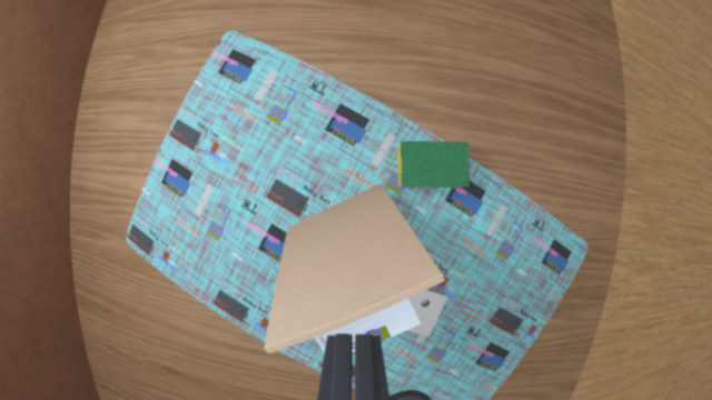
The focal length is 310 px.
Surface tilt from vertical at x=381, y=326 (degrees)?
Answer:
90
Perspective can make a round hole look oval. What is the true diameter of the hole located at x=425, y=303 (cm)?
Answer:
1.2
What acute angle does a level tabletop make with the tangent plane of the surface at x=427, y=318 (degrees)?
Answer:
0
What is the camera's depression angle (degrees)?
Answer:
87
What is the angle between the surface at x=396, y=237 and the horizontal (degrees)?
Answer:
73
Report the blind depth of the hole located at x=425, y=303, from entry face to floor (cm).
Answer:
1.4
